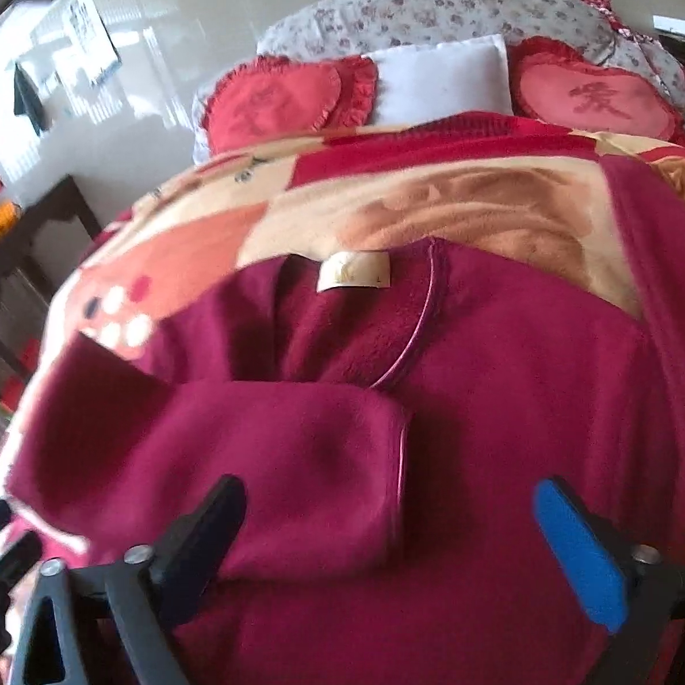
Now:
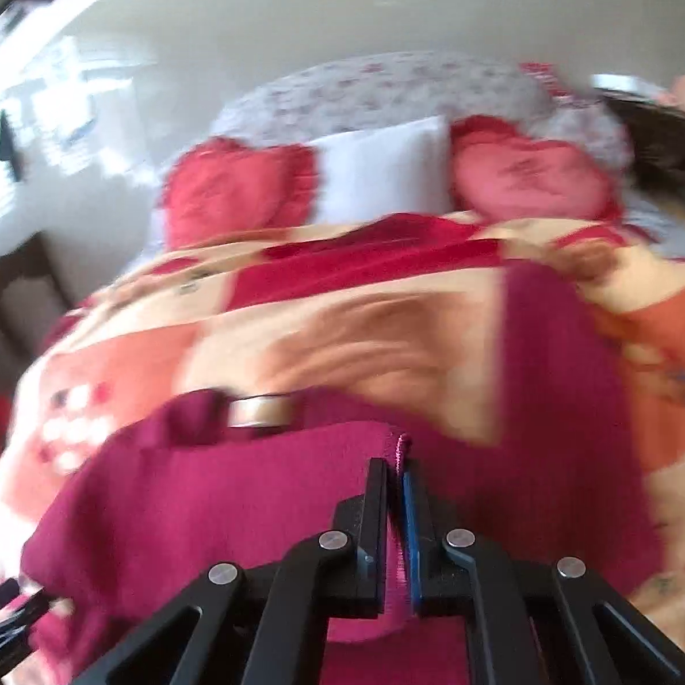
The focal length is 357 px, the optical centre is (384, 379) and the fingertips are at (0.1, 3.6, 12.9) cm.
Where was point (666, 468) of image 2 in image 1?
out of view
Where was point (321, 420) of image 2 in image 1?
[436, 274]
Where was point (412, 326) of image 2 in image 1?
[523, 194]
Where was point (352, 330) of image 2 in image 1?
[453, 194]
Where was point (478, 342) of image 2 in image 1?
[598, 218]
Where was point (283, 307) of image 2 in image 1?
[363, 180]
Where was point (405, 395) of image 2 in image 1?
[534, 254]
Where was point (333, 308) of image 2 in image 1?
[425, 177]
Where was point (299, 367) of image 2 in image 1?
[392, 227]
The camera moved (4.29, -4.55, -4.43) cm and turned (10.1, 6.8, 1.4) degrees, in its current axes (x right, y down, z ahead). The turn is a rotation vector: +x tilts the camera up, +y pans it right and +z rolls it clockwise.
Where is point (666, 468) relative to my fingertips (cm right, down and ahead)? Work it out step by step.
Same point in image 1: out of view, so can't triangulate
Estimated depth ≈ 18.5 cm
Right of the camera ≈ 19.7 cm
Down from the camera ≈ 6.2 cm
From the fingertips = (right, down, depth) - fingertips = (19.7, 6.2, 18.5) - (0.1, 3.6, 12.9) = (19.6, 2.6, 5.6) cm
Between the fingers? no
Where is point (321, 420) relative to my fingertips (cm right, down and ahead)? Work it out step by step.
Same point in image 1: (436, 274)
Lens distortion: small
Corrected for the turn = (436, 274) rotated by (-10.1, -6.8, -1.4) degrees = (390, 340)
Disparity in y = 340 - 420 = -80 px
Pixels from centre = 340 - 379 = -39 px
Depth = (focal length * move down - pixels from centre * move ahead) / disparity = (357 * (-4.55) - (-39) * (-4.43)) / (-80) = (-1624.35 - 172.77) / (-80) = -1797.12 / (-80) = 22.5 cm
Right of the camera = (x - centre x) * depth / focal length = (321 - 384) * 22.5 / 357 = -4.0 cm
Down from the camera = (y - centre y) * depth / focal length = (420 - 379) * 22.5 / 357 = 2.6 cm
From the fingertips = (right, down, depth) - fingertips = (-4.0, 2.6, 22.5) - (0.1, 3.6, 12.9) = (-4.1, -1.0, 9.6) cm
Between the fingers? no
